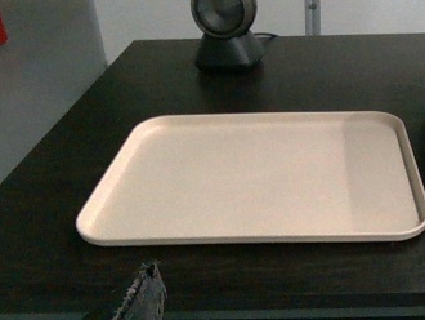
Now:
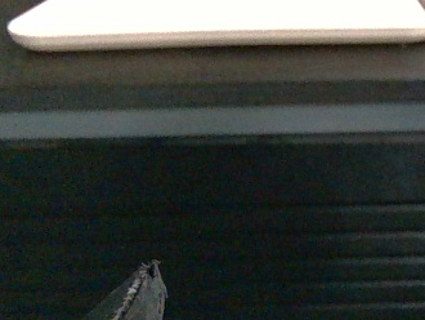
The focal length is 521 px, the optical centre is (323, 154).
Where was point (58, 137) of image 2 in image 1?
out of view
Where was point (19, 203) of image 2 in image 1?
out of view
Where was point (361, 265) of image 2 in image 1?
out of view
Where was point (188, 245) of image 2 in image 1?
out of view
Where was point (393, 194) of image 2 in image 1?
out of view
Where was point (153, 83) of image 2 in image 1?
[199, 289]
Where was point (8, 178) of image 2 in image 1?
out of view
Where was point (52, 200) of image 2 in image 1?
out of view
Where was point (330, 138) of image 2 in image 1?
out of view
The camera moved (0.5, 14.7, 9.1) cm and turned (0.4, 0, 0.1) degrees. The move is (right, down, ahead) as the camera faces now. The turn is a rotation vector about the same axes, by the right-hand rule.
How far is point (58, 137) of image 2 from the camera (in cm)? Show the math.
In image 1: out of view, so can't triangulate
Estimated depth: about 31.7 cm
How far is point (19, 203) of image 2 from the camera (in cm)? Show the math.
In image 1: out of view, so can't triangulate
Estimated depth: about 33.1 cm
